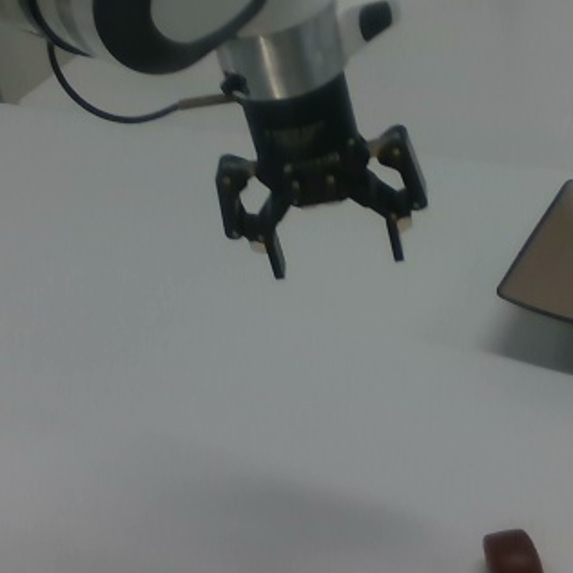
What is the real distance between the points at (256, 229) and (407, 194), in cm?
11.4
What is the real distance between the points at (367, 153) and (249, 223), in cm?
10.7
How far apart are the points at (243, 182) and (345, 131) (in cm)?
9.2
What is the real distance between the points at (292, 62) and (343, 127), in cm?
7.2
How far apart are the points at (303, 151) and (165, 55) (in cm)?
14.8
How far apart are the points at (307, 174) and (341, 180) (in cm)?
2.6
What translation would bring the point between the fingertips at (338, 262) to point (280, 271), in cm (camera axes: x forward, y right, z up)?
-0.2, -4.4, -0.7
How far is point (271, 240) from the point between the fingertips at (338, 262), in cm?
5.7
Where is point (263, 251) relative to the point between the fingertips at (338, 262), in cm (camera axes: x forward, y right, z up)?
-0.9, -5.7, 0.9
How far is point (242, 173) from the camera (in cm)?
79.6
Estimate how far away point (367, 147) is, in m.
0.776
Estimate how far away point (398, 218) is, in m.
0.799
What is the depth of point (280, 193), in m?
0.788
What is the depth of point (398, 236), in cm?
81.5
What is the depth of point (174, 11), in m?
0.618
